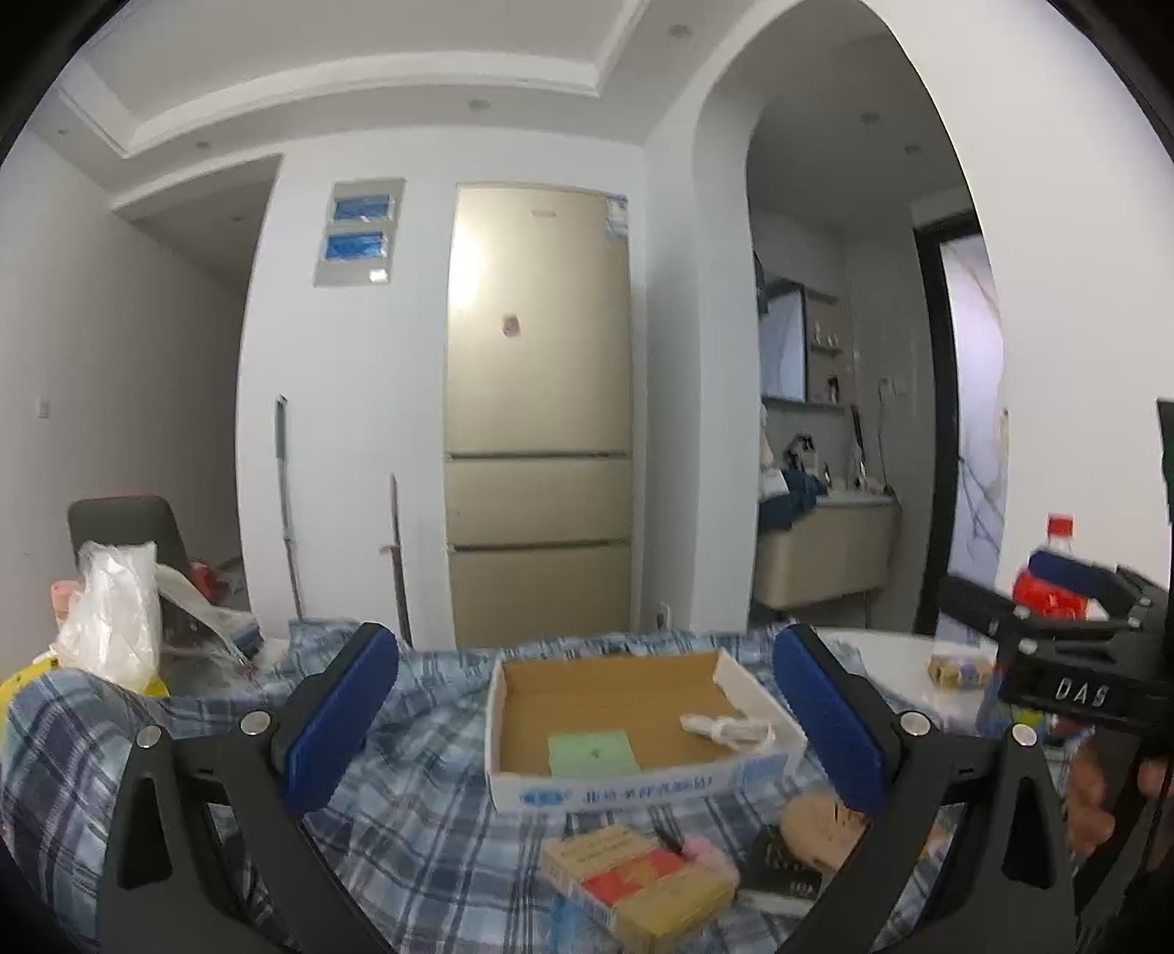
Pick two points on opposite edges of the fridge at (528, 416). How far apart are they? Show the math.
Real size ≈ 51.5 cm
Edge pixels: (445, 416), (631, 416)
Apparent size = 631 − 445 = 186 px
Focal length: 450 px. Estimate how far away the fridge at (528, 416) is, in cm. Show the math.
Depth = focal length × real size / apparent size = 450 × 51.5 / 186 = 124.6 cm
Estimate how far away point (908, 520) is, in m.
1.767
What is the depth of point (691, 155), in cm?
129.4
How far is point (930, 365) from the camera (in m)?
1.587
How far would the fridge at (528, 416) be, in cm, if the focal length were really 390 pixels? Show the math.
Depth = focal length × real size / apparent size = 390 × 51.5 / 186 = 108.0 cm
